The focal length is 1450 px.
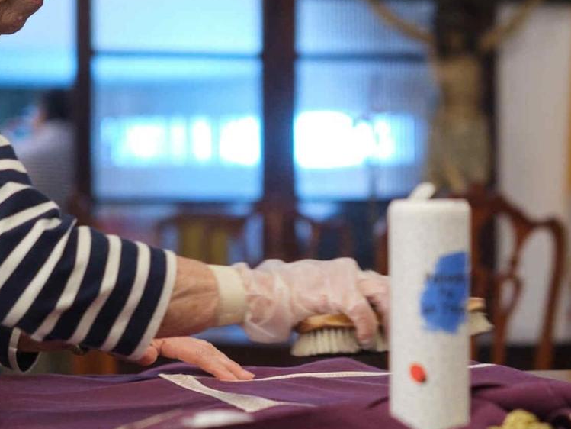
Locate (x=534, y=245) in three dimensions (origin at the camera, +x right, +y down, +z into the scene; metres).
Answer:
(0.87, 0.11, 5.07)

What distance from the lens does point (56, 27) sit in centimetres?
496

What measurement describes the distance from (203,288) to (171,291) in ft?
0.09

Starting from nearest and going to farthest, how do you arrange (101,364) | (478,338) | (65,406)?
(65,406) < (101,364) < (478,338)

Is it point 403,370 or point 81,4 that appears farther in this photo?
point 81,4

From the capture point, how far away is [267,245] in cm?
439

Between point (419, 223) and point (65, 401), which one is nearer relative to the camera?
point (419, 223)

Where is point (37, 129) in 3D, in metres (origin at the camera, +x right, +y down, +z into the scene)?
(-0.85, -0.29, 5.10)

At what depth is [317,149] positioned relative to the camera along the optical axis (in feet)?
16.5

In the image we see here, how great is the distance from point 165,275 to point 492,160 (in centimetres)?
403

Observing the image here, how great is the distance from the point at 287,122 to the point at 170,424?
4.12 meters

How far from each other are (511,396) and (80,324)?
0.32 m

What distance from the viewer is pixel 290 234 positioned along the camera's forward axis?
4.20 metres

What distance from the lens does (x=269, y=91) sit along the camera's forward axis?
16.4 ft

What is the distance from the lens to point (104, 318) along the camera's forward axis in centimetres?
108

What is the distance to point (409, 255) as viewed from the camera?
0.95m

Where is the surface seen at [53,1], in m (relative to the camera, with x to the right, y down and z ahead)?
(-0.78, -0.71, 4.96)

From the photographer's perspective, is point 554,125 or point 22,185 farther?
point 554,125

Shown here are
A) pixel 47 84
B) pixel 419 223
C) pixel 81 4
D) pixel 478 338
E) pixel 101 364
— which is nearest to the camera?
pixel 419 223

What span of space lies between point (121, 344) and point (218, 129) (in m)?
3.92

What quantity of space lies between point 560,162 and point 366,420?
4293 millimetres

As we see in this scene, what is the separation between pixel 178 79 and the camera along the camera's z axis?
4967mm

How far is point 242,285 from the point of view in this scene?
3.70 ft
